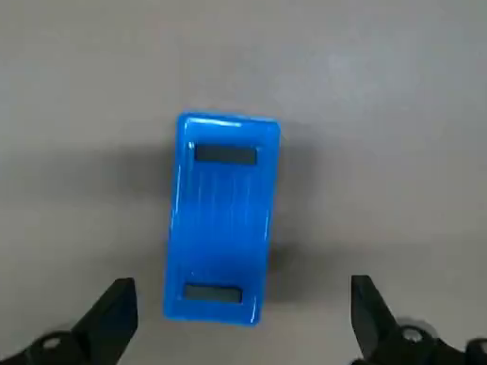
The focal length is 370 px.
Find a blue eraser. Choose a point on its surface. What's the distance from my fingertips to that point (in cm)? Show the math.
Where the fingertips would meet: pixel (246, 278), depth ≈ 15.6 cm
Blue eraser: pixel (226, 153), depth ≈ 17.9 cm
Ahead = object depth - fingertip depth = 17.9 - 15.6 = 2.3 cm
Right of the fingertips ≈ -1.1 cm
Down from the fingertips ≈ -5.3 cm
Distance = √(ahead² + right² + down²) = √(2.3² + (-1.1)² + (-5.3)²) = 5.9 cm
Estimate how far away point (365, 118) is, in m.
0.211
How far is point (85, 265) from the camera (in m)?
0.221
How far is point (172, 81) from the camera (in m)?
0.211
